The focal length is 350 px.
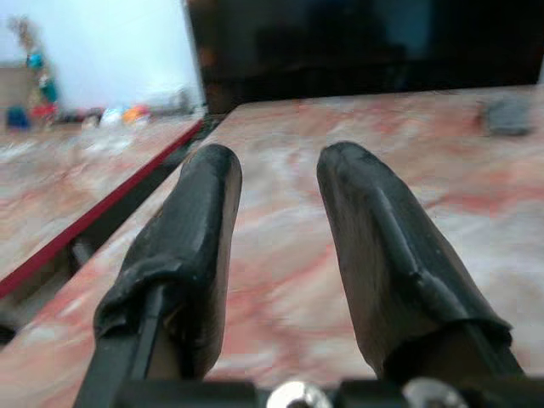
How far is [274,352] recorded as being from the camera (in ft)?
0.791

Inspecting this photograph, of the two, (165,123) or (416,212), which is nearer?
(416,212)

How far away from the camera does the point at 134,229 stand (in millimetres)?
411

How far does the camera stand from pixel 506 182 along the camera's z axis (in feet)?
1.300

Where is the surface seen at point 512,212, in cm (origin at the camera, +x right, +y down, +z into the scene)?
(25.0, 1.5, 34.4)

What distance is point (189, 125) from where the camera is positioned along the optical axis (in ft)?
2.874

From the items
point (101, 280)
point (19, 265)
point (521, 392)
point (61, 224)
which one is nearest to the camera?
point (521, 392)

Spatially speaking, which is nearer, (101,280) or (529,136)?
(101,280)

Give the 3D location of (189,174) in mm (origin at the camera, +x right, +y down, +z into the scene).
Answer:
(-18, -5, 75)

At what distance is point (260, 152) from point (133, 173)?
0.774ft

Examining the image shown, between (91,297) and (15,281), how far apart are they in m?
0.149

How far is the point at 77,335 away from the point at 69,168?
20.00 inches

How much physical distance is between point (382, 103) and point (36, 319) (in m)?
0.783

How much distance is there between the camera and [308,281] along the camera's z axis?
29.7cm

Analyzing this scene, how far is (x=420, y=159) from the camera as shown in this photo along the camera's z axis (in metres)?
0.475

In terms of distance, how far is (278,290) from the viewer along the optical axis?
0.960 feet

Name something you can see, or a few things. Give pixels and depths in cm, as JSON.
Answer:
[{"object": "marbled tabletop", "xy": [476, 187], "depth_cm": 39.3}]

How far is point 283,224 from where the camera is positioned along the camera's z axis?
0.375 metres
